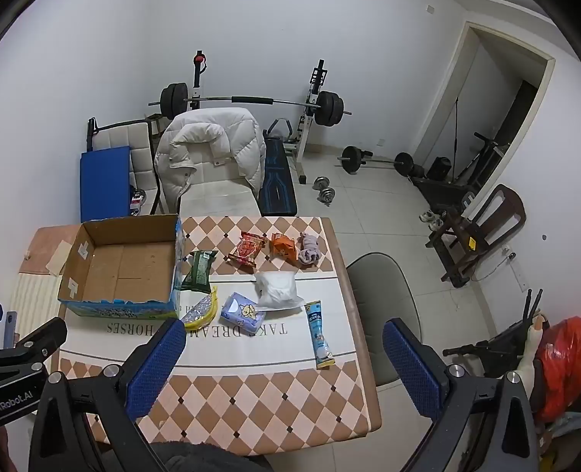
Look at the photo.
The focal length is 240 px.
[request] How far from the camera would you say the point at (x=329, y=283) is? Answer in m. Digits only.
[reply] 0.75
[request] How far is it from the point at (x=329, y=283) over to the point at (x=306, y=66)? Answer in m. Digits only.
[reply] 2.05
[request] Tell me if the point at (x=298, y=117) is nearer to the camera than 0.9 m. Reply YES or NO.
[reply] NO
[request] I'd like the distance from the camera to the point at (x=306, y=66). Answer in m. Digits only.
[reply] 1.78
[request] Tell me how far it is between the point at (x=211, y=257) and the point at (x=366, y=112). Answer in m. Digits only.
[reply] 2.35
